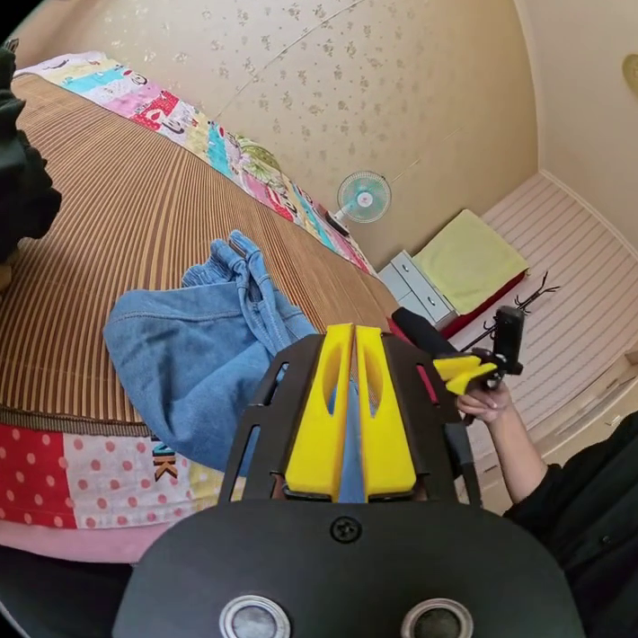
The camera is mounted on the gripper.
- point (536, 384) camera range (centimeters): 198
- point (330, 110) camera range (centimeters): 141
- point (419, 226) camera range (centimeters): 250
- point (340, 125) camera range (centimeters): 151
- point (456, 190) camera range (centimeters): 223
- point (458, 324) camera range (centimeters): 254
